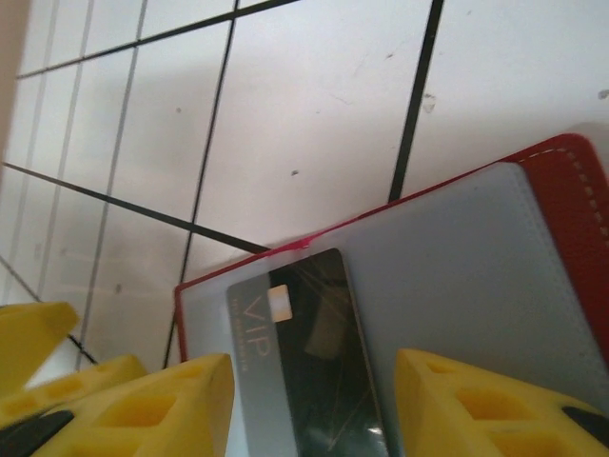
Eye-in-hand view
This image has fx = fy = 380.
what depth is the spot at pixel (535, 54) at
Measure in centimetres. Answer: The spot at pixel (535, 54) sits about 9 cm away.
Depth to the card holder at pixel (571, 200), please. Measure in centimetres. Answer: Around 8 cm.
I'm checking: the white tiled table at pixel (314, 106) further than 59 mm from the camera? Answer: yes
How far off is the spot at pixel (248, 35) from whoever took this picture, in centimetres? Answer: Looks like 16 cm.
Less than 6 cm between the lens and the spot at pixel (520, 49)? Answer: no
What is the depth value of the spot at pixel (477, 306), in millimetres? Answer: Its depth is about 87 mm.
